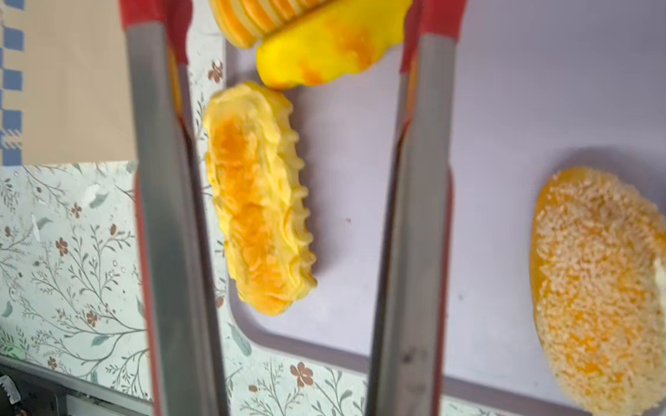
[request] How long would a straight line from pixel (34, 268) to pixel (211, 215) be?
(A) 26.1 cm
(B) 39.3 cm
[reply] (A)
[request] For this image, determine the depth of pixel (34, 268).
(A) 81.3 cm
(B) 21.7 cm
(C) 42.0 cm
[reply] (C)
[request] Pixel (644, 389) — depth?
(A) 28.6 cm
(B) 18.8 cm
[reply] (B)
[request] Please estimate how far pixel (306, 33) lies from pixel (641, 251).
(A) 18.1 cm
(B) 26.0 cm
[reply] (A)
